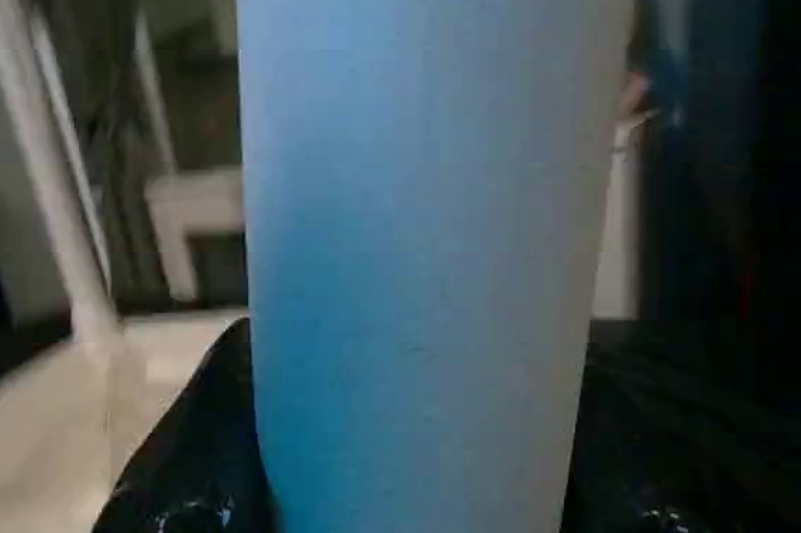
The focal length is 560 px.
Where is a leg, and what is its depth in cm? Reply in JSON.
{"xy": [429, 282], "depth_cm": 5.7}
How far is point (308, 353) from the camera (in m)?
0.064
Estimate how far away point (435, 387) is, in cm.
6.1
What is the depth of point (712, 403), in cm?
41.6
